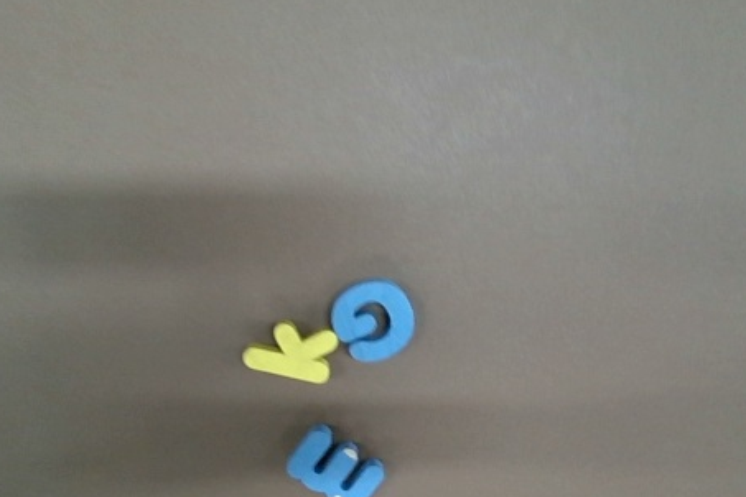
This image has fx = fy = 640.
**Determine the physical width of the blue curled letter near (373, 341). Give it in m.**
0.030 m

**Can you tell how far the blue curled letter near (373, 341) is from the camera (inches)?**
10.0 in

